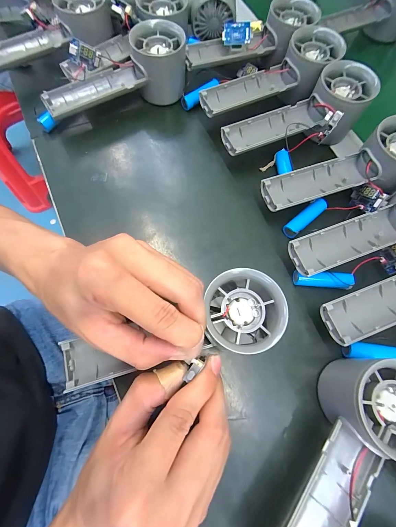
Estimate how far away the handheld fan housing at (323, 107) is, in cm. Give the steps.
Endpoints: (230, 155), (373, 71)
Actual size ~ 17.2 cm
Apparent size = sqrt((373 - 230)**2 + (155 - 71)**2) = 166 px
Focal length ~ 250 px
Depth = focal length * actual size / apparent size = 250 * 17.2 / 166 = 25.9 cm
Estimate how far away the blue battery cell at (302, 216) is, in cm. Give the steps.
Endpoints: (284, 235), (325, 200)
Actual size ~ 5.4 cm
Apparent size = sqrt((325 - 284)**2 + (235 - 200)**2) = 54 px
Depth = focal length * actual size / apparent size = 250 * 5.4 / 54 = 25.0 cm
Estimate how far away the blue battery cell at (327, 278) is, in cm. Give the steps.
Endpoints: (292, 277), (355, 281)
Actual size ~ 5.8 cm
Apparent size = sqrt((355 - 292)**2 + (281 - 277)**2) = 63 px
Depth = focal length * actual size / apparent size = 250 * 5.8 / 63 = 23.0 cm
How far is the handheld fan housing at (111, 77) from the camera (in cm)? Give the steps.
Endpoints: (48, 113), (185, 44)
Actual size ~ 16.7 cm
Apparent size = sqrt((185 - 48)**2 + (113 - 44)**2) = 153 px
Depth = focal length * actual size / apparent size = 250 * 16.7 / 153 = 27.3 cm
